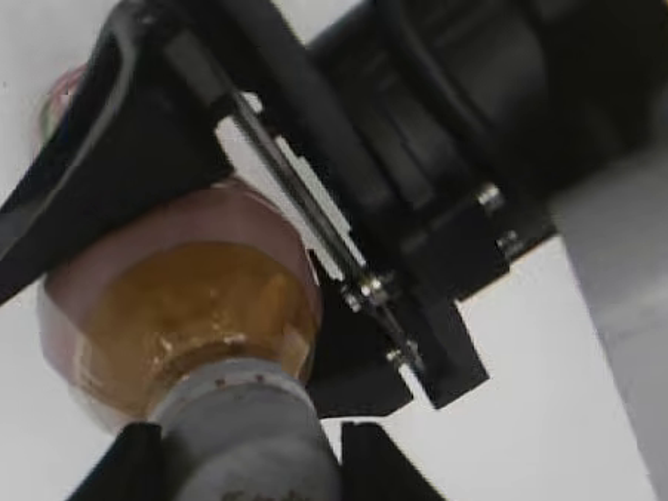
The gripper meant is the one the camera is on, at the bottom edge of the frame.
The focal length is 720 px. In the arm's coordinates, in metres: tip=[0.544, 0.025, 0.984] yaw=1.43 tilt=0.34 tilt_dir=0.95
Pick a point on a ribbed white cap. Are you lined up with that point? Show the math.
Ribbed white cap: at (249, 479)
Going straight down, the gripper lands at: (254, 481)
Gap right in the picture ≈ -0.005 m
Gap up in the picture ≈ 0.012 m
Picture right, in the arm's axes = (cos(yaw), sin(yaw)) = (cos(1.43), sin(1.43)) = (0.140, 0.990)
Picture up, in the arm's axes = (-sin(yaw), cos(yaw)) = (-0.990, 0.140)
Move = gap right · picture right + gap up · picture up = -0.005 · (0.140, 0.990) + 0.012 · (-0.990, 0.140) = (-0.013, -0.003) m
New position = tip + move = (0.544, 0.025) + (-0.013, -0.003) = (0.531, 0.022) m
Length of the move = √((-0.013)² + (-0.003)²) = 0.013 m
Lined up (within 0.02 m)? 0.013 < 0.02, so yes
